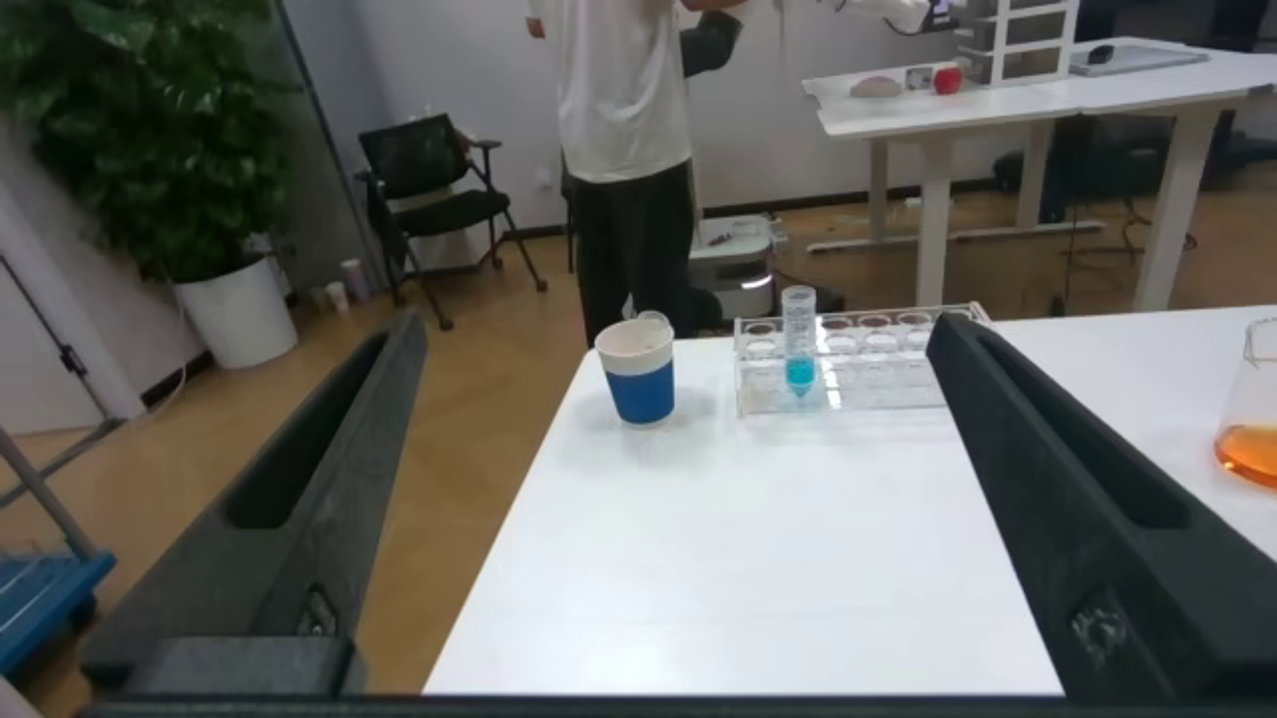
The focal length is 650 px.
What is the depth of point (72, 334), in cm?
234.6
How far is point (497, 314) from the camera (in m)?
2.858
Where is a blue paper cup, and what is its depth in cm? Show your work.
Pixel: (635, 342)
Edges: (629, 322), (662, 421)
Apparent size = sqrt((662 - 629)^2 + (421 - 322)^2) = 104 px
Actual size ≈ 10.5 cm
Depth = focal length * actual size / apparent size = 650 * 10.5 / 104 = 65.6 cm
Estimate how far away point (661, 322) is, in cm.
64.7
